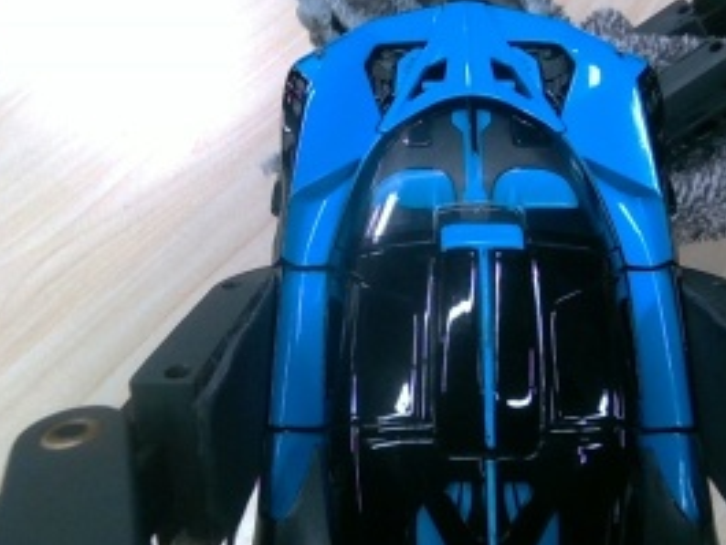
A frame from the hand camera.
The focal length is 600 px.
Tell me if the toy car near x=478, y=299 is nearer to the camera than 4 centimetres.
no
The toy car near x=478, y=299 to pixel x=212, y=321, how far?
My estimate is 3.5 centimetres.
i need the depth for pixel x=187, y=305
Close to 22.2 centimetres.
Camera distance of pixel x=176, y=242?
About 23.5 centimetres from the camera.
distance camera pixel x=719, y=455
It's 7.3 centimetres away.
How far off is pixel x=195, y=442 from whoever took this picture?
6.6 centimetres from the camera.
